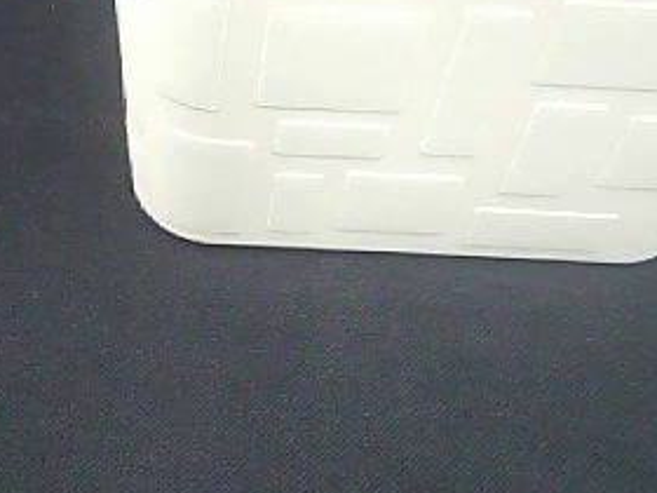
estimated depth of the white basket near (493, 34) ... 337 millimetres
range to the spot at (102, 374) ... 378 millimetres
the spot at (137, 456) camera range ... 363 millimetres
direct distance the spot at (50, 477)–the white basket near (493, 34) ... 186 millimetres
est. distance the spot at (137, 456) to the spot at (57, 179) ... 116 millimetres
